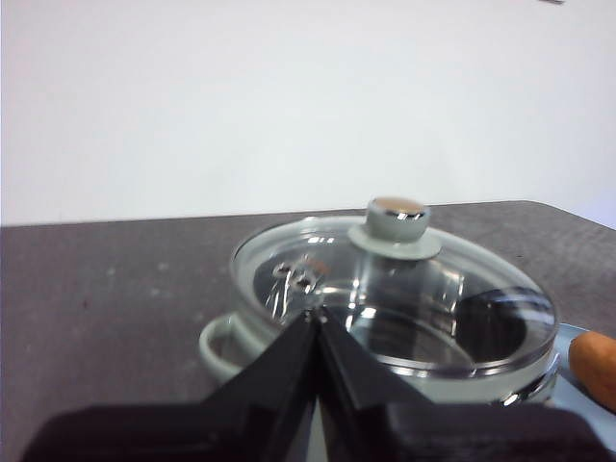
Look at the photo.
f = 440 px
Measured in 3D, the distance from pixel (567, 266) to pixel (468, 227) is 19.5 cm.
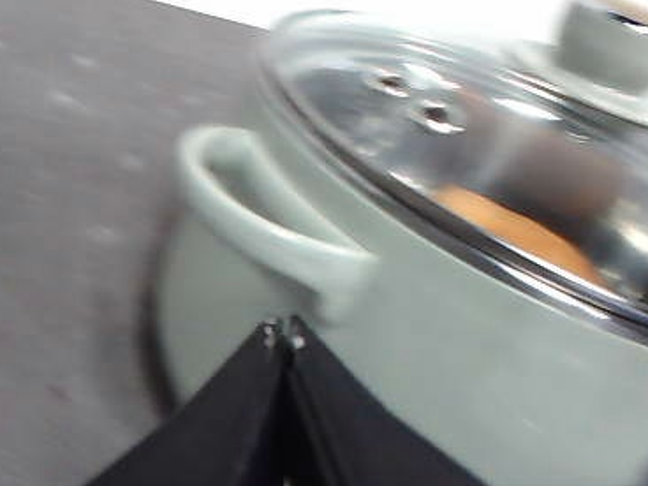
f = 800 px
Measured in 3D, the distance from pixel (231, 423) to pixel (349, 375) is 2.0 cm.
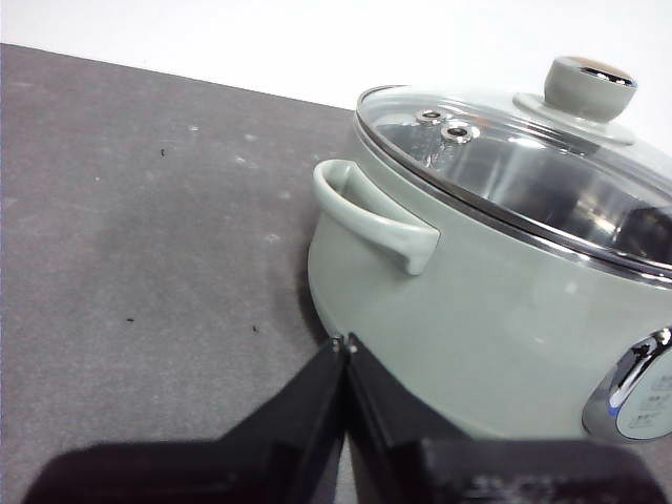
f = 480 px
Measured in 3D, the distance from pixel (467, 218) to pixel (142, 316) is 20.6 cm.
